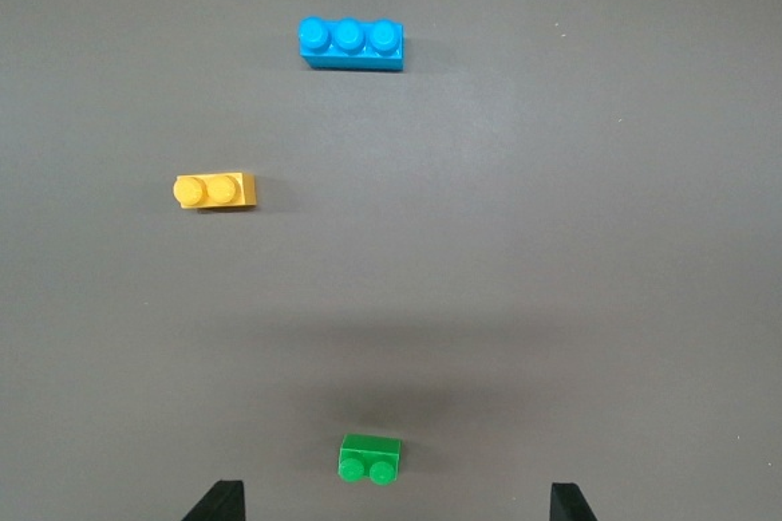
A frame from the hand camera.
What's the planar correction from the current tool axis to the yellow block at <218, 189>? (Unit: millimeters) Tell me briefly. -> The gripper should go 192 mm left and 137 mm up.
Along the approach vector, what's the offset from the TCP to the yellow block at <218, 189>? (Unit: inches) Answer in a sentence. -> The along-axis distance from the fingertips to the yellow block at <218, 189> works out to 13.2 in.
